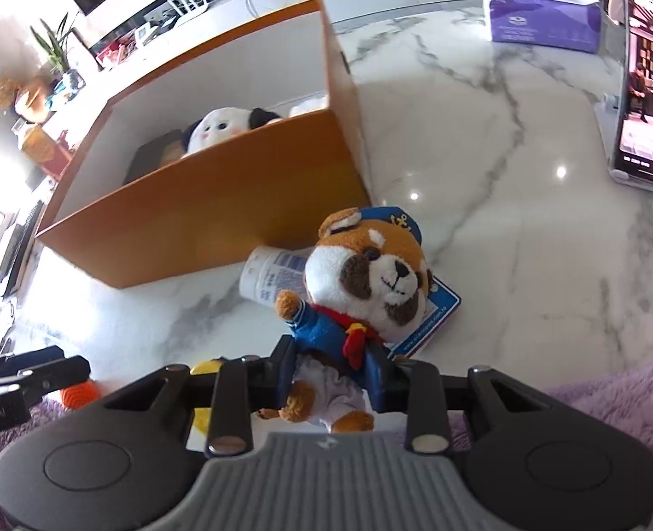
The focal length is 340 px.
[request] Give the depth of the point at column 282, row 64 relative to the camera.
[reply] 33.4 centimeters
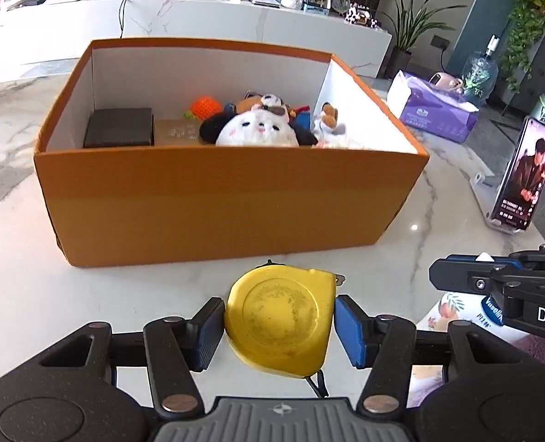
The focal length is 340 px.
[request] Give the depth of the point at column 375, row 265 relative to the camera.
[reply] 32.5 centimeters
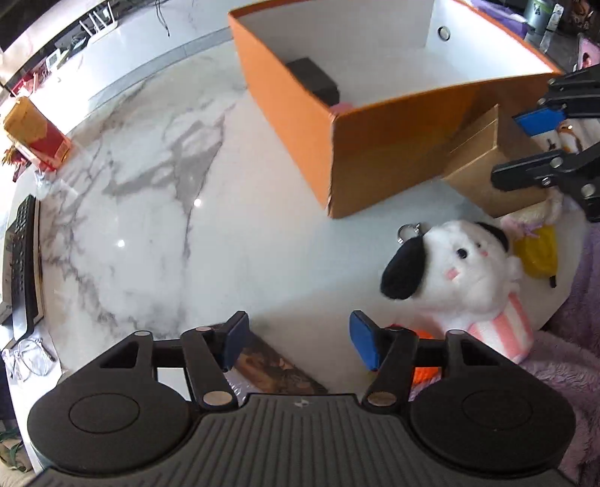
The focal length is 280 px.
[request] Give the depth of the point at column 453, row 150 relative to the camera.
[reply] 17.7 centimeters
